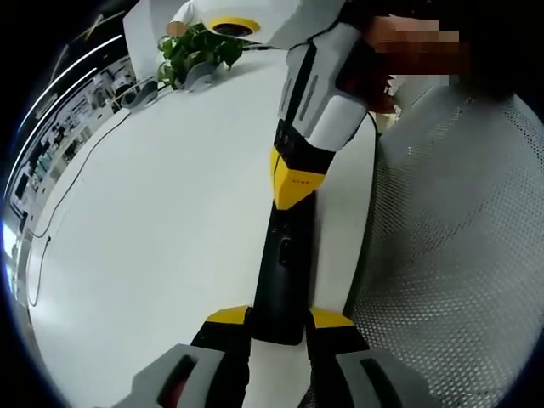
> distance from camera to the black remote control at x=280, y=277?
120 millimeters.
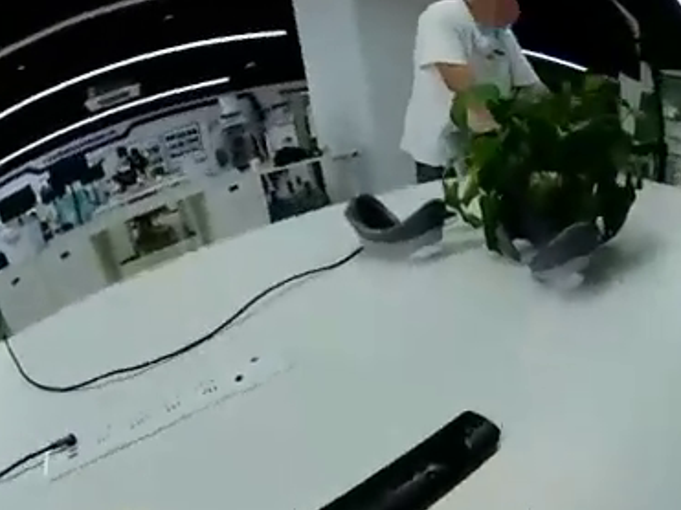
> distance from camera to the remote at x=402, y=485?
211 millimeters.
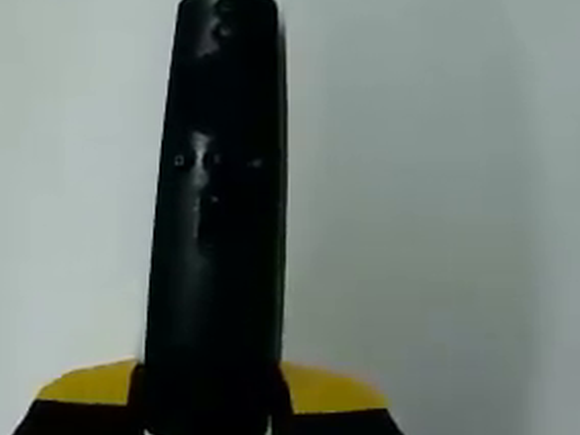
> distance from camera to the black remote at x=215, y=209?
118 millimeters.
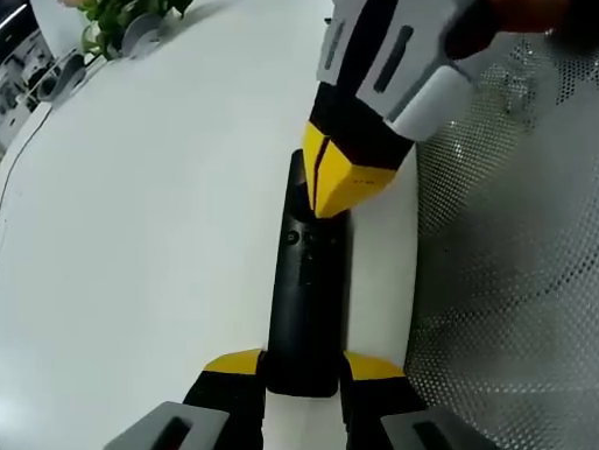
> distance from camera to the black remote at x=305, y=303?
122 millimeters.
